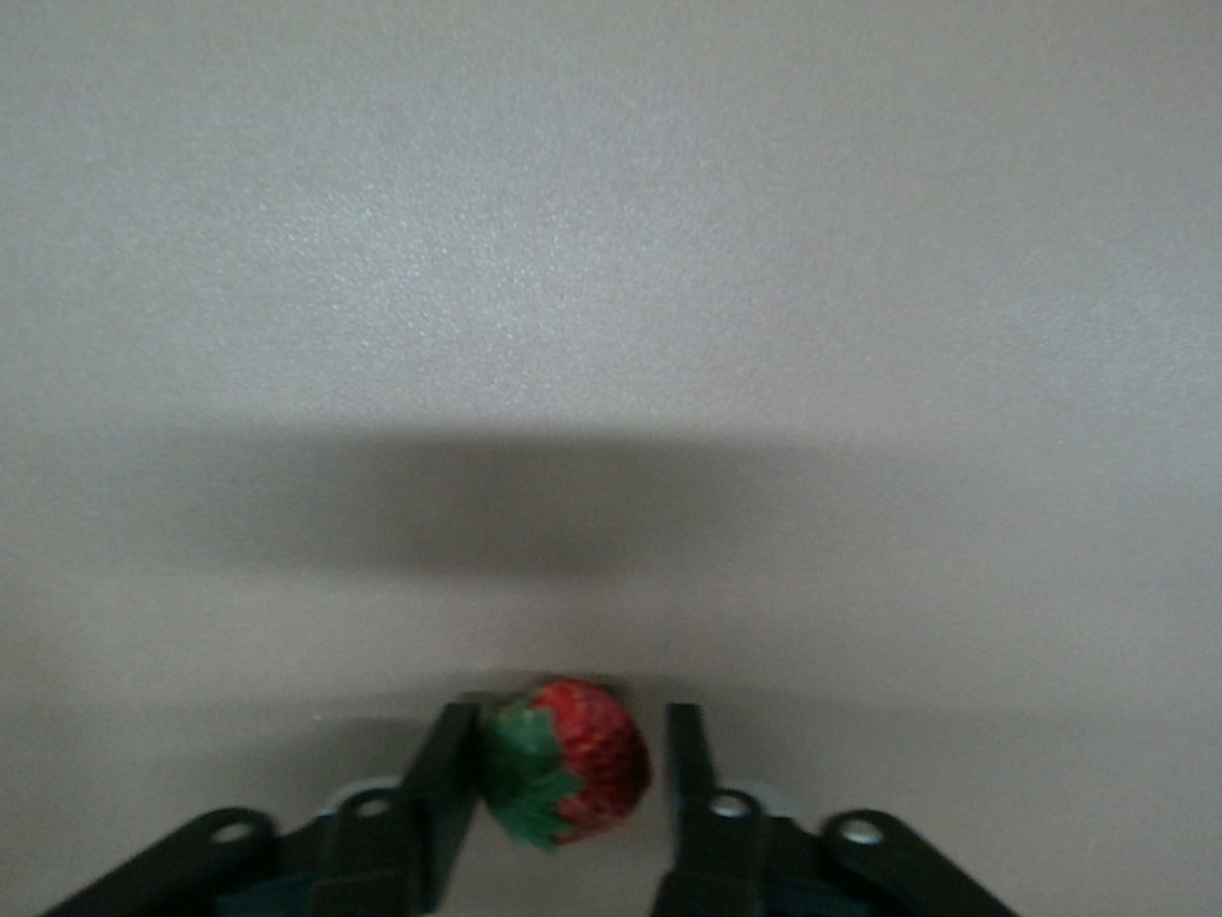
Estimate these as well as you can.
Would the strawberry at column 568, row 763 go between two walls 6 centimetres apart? yes
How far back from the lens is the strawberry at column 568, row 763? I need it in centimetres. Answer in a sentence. Along the camera's viewing axis, the strawberry at column 568, row 763 is 13.6 centimetres out.
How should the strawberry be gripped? Gently, without squeezing hard.
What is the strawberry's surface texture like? Its red surface looks bumpy and dimpled.
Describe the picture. A red strawberry with green leaves sits between two black gripper fingers over a plain grey surface.
